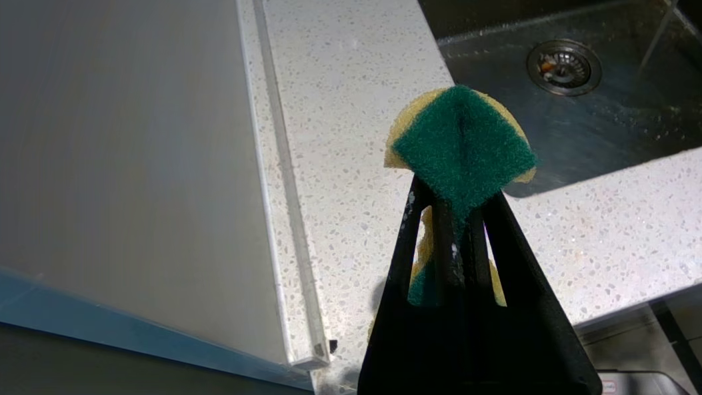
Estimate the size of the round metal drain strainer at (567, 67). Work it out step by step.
Actual size ≈ 11.9 cm
Endpoints: (527, 67), (600, 67)
Size in pixels = 600 - 527 = 73 px
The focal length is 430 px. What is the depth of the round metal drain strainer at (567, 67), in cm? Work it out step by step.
Depth = focal length · actual size / size in pixels = 430 · 11.9 / 73 = 70.1 cm
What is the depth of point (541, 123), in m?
0.647
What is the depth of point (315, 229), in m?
0.324
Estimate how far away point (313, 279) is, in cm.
30.5
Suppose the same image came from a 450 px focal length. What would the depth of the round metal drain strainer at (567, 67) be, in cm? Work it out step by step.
Depth = focal length · actual size / size in pixels = 450 · 11.9 / 73 = 73.4 cm
